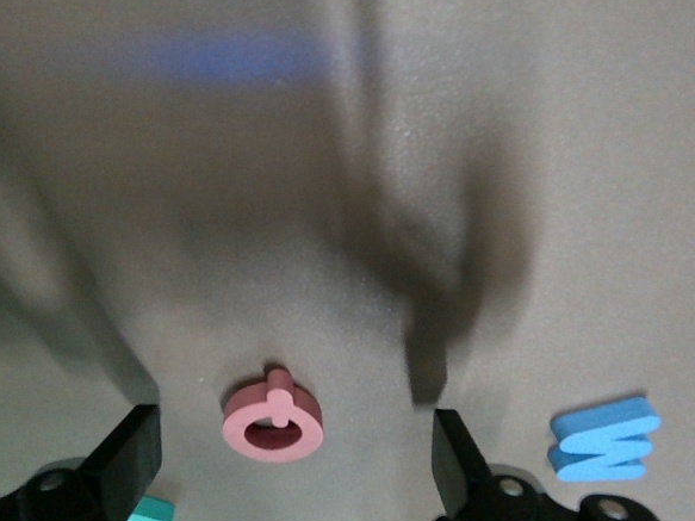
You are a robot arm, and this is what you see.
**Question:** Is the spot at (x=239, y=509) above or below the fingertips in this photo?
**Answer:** The spot at (x=239, y=509) appears below the fingertips in the photo.

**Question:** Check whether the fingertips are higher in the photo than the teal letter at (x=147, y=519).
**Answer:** Yes.

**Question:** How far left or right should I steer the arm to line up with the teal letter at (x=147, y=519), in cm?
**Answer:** Taken left-right from the claw, the teal letter at (x=147, y=519) is located 6.1 cm left.

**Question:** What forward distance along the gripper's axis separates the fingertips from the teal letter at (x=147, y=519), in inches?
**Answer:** The along-axis distance from the fingertips to the teal letter at (x=147, y=519) works out to 0.5 in.

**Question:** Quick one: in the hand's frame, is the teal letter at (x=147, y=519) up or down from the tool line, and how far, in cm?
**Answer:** The up/down move of the end effector in its own frame that lines it up with the teal letter at (x=147, y=519) is 4.3 cm down.

